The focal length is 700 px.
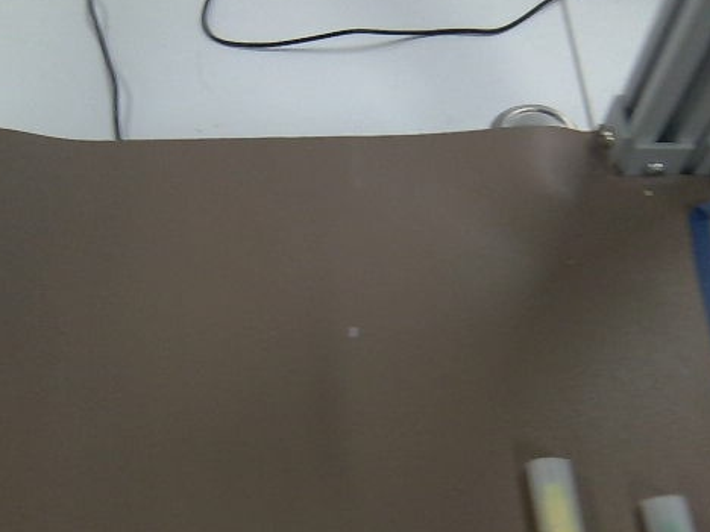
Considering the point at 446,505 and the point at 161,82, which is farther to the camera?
the point at 161,82

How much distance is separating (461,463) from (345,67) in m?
0.34

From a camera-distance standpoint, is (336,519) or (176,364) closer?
(336,519)

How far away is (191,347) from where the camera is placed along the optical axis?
34.4 cm

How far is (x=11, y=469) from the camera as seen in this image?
12.59 inches

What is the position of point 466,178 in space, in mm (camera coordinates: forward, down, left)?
(378, -46, -58)

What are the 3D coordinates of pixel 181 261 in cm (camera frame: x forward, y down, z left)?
(36.4, -0.2, 9.1)

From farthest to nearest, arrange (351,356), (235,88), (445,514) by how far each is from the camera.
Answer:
(235,88) > (351,356) > (445,514)

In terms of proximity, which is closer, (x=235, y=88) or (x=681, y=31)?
(x=681, y=31)

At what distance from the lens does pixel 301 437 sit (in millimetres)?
323

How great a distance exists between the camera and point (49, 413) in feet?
1.09

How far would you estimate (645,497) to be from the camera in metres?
0.31

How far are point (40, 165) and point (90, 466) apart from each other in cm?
17.8

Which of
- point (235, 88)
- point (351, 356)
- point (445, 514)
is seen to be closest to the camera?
point (445, 514)

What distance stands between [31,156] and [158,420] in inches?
7.08

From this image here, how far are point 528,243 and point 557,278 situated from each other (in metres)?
0.02

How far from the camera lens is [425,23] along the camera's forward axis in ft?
1.86

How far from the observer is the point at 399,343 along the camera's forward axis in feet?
1.12

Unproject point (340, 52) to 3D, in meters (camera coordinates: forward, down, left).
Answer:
(0.561, -0.167, 0.012)

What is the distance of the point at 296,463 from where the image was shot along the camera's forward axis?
1.042ft

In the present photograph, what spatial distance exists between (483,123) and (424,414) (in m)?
0.27

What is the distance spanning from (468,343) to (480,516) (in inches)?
3.14

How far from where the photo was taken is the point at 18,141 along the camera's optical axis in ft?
1.33
